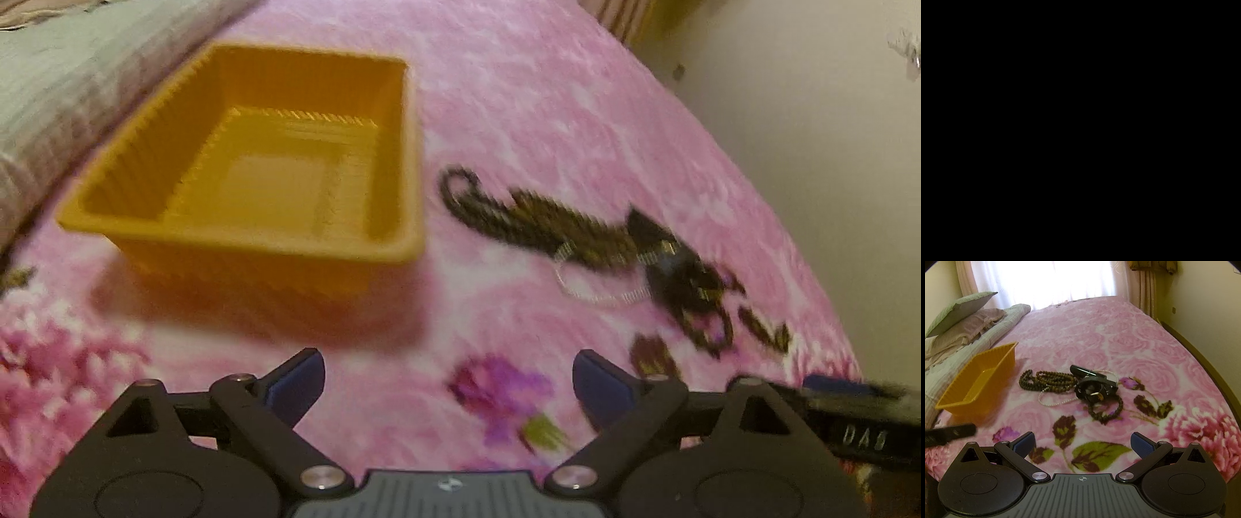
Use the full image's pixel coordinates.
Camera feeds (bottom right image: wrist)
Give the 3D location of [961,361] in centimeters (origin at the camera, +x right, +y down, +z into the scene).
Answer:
(-49.7, -14.7, 44.2)

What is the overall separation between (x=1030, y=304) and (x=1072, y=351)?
1745 millimetres

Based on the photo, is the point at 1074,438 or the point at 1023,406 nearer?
the point at 1074,438

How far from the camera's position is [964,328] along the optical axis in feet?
1.644

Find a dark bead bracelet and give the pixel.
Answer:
(1106, 409)

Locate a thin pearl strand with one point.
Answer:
(1051,405)

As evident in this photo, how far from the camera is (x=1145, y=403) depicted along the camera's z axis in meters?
0.233

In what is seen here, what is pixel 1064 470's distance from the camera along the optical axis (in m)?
0.180

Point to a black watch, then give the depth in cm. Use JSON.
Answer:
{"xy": [1094, 387], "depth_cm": 24.7}

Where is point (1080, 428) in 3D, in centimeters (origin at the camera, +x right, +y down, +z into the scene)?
(-0.3, 4.7, 22.3)

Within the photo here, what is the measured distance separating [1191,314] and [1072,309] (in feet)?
4.245

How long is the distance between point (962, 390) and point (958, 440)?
17.0 cm

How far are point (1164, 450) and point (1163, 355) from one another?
1.027 feet

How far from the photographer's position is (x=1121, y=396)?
256 millimetres

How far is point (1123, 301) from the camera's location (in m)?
0.831

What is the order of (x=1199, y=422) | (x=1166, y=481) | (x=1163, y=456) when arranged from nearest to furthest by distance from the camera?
(x=1166, y=481)
(x=1163, y=456)
(x=1199, y=422)

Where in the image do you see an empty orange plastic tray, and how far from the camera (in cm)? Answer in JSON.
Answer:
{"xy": [974, 387], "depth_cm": 37.3}

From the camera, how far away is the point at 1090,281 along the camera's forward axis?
1392mm

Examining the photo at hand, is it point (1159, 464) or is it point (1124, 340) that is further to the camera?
point (1124, 340)

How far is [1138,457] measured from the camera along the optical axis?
17.3 cm

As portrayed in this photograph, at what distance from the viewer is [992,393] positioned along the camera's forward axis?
0.296 metres
